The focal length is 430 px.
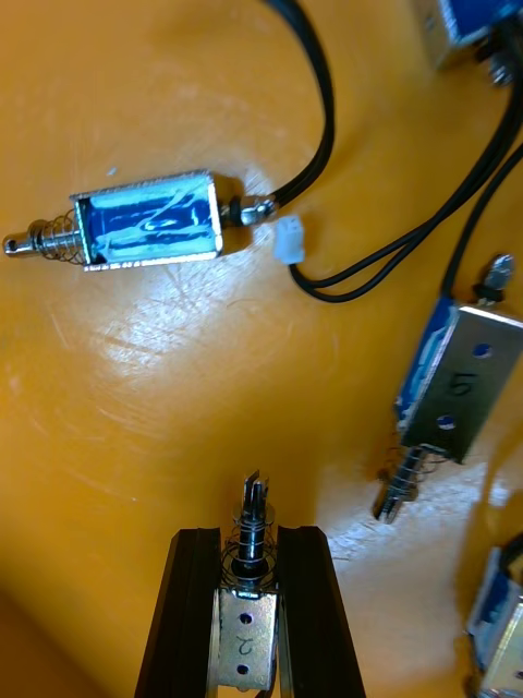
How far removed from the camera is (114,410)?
11.1 centimetres

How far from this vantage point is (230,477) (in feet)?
0.362

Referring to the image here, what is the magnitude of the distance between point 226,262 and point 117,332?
3.3 cm

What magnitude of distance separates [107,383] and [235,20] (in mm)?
84

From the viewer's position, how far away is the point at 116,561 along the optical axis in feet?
0.414

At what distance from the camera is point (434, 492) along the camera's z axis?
0.334 ft

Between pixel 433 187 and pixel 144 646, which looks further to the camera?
pixel 144 646

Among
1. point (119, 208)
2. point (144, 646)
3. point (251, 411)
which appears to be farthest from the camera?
point (144, 646)

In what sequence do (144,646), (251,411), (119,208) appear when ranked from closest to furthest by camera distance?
1. (119,208)
2. (251,411)
3. (144,646)

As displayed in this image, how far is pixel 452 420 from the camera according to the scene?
80 mm

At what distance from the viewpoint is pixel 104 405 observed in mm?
111

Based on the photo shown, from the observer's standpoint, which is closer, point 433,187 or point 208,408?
point 433,187

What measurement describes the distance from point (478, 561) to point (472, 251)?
0.251ft

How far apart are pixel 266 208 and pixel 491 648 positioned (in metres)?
0.111

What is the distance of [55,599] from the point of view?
0.136 meters

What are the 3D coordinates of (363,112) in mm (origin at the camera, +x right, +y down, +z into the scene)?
(22, -43, 82)

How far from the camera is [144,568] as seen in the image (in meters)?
0.125

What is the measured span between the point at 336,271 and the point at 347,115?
0.030 meters

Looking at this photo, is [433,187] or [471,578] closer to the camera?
[433,187]

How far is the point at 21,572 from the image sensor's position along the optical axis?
0.442 ft

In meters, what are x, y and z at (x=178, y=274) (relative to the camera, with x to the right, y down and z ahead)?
(-0.017, -0.015, 0.097)

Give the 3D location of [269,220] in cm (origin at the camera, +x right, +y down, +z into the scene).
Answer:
(0.4, -2.5, 9.0)

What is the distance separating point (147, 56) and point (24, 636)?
0.172m
